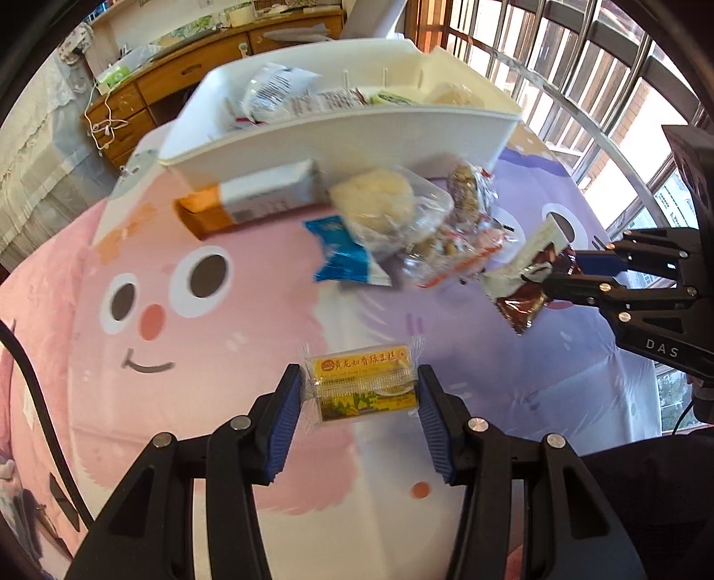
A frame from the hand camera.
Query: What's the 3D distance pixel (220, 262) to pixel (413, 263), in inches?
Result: Looks like 6.3 inches.
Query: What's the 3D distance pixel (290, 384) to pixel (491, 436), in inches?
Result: Looks like 2.9 inches.
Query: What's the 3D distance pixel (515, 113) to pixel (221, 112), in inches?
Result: Looks like 13.8 inches.
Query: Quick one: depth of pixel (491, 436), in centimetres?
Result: About 6.9 centimetres.
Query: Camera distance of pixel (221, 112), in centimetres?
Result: I'd estimate 27.5 centimetres.
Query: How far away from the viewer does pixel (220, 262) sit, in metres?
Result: Depth: 0.215 metres.
